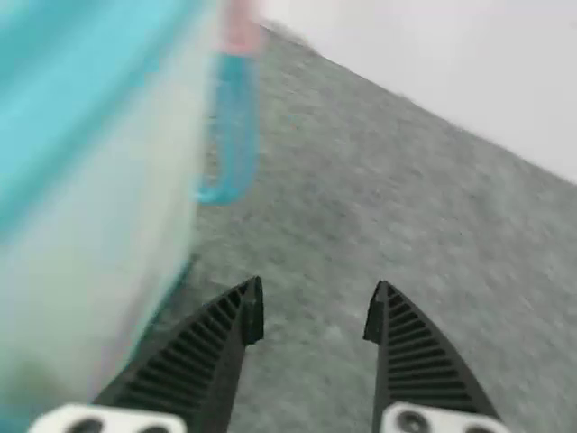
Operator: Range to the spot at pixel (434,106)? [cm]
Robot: 40.0 cm
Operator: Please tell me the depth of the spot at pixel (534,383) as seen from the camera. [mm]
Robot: 280 mm
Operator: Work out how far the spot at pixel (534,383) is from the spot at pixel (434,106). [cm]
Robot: 25.1 cm
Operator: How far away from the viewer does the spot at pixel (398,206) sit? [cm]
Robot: 33.4 cm
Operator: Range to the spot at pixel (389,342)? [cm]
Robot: 10.3 cm
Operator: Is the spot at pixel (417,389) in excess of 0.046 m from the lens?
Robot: yep
